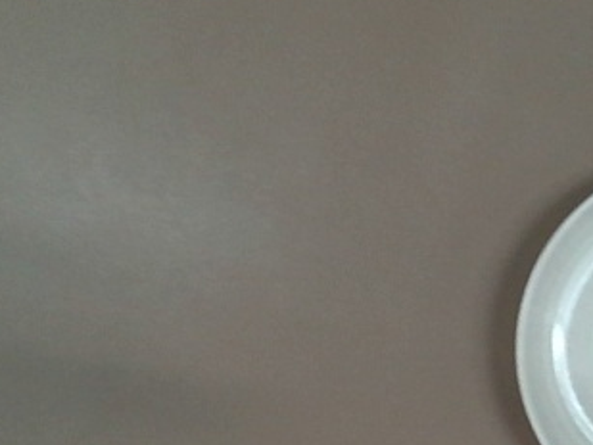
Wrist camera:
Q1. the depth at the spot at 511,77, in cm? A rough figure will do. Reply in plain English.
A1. The distance from the camera to the spot at 511,77 is 40 cm.

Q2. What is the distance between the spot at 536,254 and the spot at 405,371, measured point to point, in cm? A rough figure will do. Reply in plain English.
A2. A string stretched from the spot at 536,254 to the spot at 405,371 would measure 10 cm.

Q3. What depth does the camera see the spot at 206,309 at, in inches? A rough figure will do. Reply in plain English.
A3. The spot at 206,309 lies at roughly 16 in from the camera.

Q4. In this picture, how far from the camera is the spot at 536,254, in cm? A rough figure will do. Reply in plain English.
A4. From the viewpoint of this photo, the spot at 536,254 is 39 cm away.

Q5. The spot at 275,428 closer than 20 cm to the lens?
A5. no

